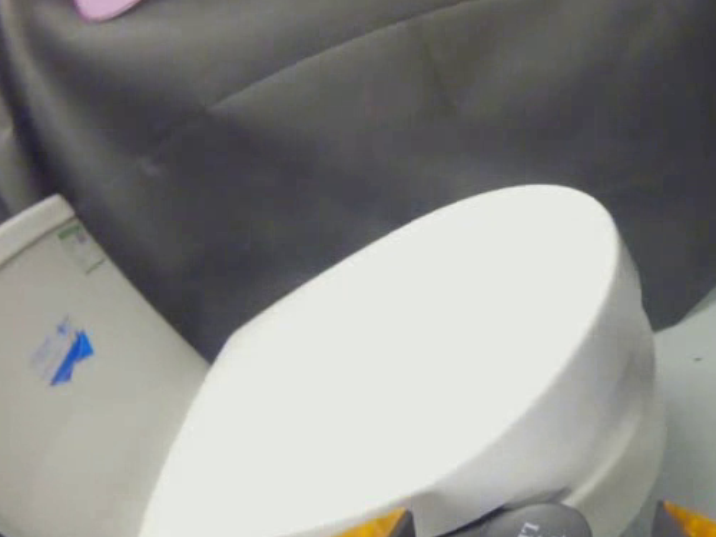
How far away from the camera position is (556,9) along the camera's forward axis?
51.7 centimetres

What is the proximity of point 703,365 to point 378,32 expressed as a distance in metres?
0.712

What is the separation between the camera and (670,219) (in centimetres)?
62.7

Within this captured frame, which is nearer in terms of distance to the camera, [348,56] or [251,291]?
[348,56]

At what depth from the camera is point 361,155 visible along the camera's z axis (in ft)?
2.184

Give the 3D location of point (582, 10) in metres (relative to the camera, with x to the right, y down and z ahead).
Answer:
(0.253, -0.426, 0.510)

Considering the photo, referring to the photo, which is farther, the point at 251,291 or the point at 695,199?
the point at 251,291

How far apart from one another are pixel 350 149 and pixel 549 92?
0.289m

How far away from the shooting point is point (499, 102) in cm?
59.7

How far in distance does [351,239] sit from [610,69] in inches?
18.77

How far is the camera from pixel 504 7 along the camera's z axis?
0.529 meters

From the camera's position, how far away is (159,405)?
506 mm

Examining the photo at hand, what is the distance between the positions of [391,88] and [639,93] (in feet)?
1.144

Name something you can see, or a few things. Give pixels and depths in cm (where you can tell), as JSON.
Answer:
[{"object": "toilet lid", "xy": [411, 380]}, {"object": "white tank", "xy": [25, 380]}, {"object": "toilet bowl", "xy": [468, 334]}, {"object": "black cloth wall", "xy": [470, 52], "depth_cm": 56.9}]

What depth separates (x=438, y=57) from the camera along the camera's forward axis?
580 millimetres

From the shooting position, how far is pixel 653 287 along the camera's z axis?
2.239 ft

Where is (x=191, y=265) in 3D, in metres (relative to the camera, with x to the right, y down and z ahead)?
(-0.304, -0.017, 0.813)
